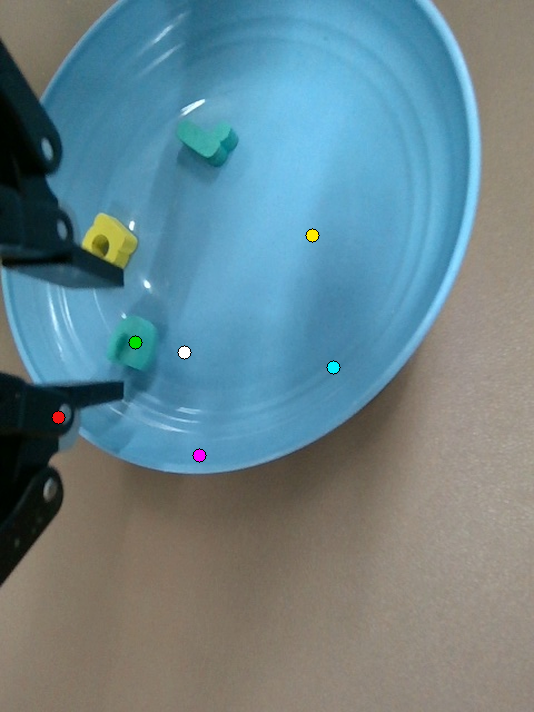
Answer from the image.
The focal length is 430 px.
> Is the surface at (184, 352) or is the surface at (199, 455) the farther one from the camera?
surface at (184, 352)
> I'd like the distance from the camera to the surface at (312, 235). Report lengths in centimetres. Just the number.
16.3
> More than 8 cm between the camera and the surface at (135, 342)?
Yes.
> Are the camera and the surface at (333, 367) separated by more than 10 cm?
Yes.
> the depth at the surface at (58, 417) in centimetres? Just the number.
11.4
